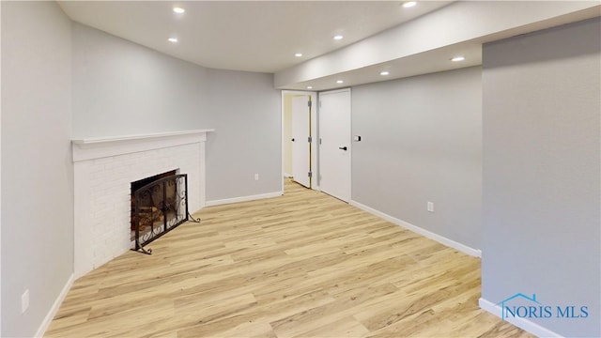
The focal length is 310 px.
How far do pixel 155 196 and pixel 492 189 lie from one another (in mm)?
3823

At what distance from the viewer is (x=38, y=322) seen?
205cm

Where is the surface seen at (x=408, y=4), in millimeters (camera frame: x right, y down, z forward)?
(807, -1237, 2346)

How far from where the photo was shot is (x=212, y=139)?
5.34 m

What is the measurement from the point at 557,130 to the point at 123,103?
379 cm

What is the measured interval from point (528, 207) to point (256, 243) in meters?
2.70

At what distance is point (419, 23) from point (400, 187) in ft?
7.67

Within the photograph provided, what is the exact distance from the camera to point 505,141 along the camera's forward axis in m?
2.20

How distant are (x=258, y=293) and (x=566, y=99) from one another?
2.56 metres

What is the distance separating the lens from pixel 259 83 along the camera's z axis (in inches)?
222

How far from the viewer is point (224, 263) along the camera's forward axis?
320cm

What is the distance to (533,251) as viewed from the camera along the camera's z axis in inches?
82.6

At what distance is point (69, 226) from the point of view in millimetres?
2656

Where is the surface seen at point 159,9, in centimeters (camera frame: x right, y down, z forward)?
(-113, -127, 249)

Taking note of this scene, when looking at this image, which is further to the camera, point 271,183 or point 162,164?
point 271,183

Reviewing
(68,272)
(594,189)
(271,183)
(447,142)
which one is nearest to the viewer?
(594,189)

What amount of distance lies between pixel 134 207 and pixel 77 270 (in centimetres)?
85

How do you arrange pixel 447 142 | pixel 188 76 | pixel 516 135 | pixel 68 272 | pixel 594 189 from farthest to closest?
pixel 188 76
pixel 447 142
pixel 68 272
pixel 516 135
pixel 594 189

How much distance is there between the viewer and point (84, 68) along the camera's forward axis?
287 cm

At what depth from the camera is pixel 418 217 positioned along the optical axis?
4.07 meters

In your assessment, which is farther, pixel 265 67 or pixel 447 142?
pixel 265 67

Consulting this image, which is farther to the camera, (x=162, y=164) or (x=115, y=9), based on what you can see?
(x=162, y=164)

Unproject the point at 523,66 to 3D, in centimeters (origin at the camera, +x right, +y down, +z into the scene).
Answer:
(148, -68, 207)
